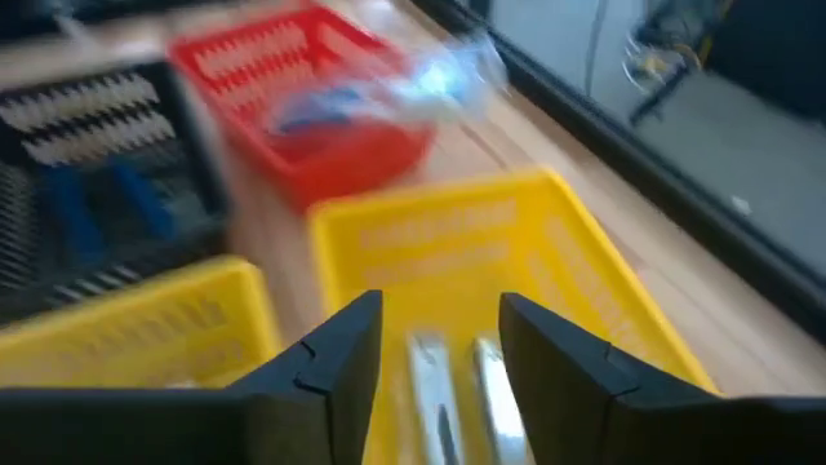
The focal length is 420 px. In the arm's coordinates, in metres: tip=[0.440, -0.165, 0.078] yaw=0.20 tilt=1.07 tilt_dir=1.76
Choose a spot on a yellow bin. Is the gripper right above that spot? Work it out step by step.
Yellow bin: at (452, 244)
Spot straight below the gripper: (433, 405)
Offset right in the picture: about 0.012 m
Offset up in the picture: about 0.072 m
Picture right, in the arm's axes = (cos(yaw), sin(yaw)) = (cos(0.20), sin(0.20)) = (0.980, 0.199)
Picture up, in the arm's axes = (-sin(yaw), cos(yaw)) = (-0.199, 0.980)
Move = offset right * picture right + offset up * picture up = 0.012 * (0.980, 0.199) + 0.072 * (-0.199, 0.980) = (-0.003, 0.073) m
New position = tip + move = (0.440, -0.165) + (-0.003, 0.073) = (0.437, -0.092) m
Distance to move = sqrt((-0.003)^2 + 0.073^2) = 0.073 m
Lined up (within 0.02 m)? 0.073 >= 0.02, so no
